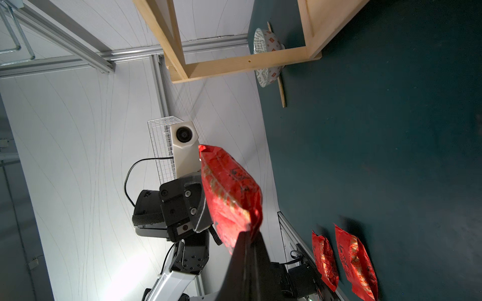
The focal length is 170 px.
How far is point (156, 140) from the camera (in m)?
0.668
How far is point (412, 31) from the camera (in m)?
0.144
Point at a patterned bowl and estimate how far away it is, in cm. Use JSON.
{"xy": [266, 43], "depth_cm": 33.3}
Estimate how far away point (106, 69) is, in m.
0.638
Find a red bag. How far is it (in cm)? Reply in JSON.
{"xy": [322, 249], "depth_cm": 33.3}
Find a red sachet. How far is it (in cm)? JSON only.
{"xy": [354, 256], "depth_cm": 24.6}
